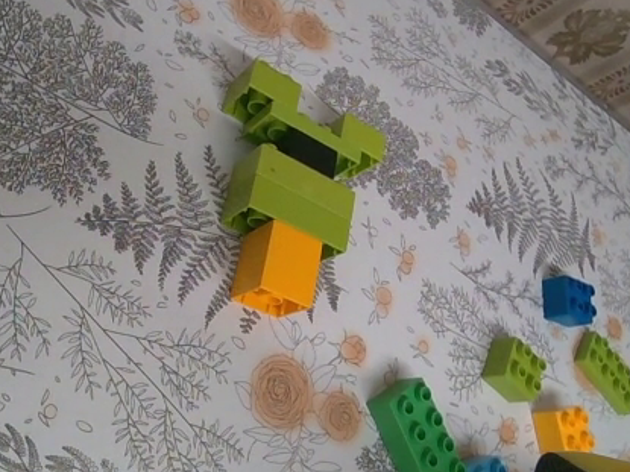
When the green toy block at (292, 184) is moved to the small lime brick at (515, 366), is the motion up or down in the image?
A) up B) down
B) down
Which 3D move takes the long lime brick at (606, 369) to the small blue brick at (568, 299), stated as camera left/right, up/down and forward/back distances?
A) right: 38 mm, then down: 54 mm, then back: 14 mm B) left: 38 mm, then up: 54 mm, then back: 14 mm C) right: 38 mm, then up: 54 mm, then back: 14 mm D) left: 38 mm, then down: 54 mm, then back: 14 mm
B) left: 38 mm, then up: 54 mm, then back: 14 mm
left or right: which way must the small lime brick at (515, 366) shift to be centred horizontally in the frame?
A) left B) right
A) left
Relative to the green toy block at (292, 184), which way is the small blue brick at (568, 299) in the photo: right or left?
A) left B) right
B) right
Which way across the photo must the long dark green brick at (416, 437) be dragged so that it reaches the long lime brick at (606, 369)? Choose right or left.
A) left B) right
B) right
